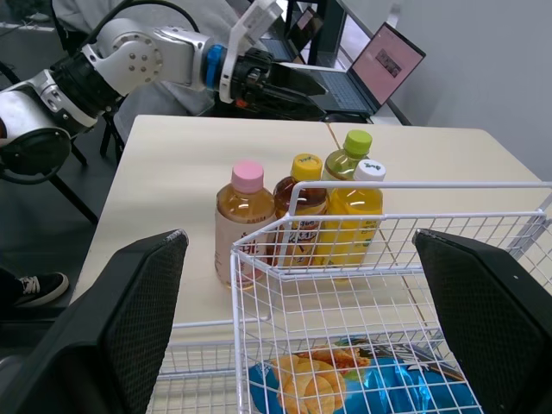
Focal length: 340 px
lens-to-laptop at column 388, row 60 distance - 1.170 m
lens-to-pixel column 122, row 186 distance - 0.518 m
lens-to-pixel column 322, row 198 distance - 0.360 m
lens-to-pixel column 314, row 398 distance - 0.245 m
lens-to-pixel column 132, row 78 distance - 0.354 m
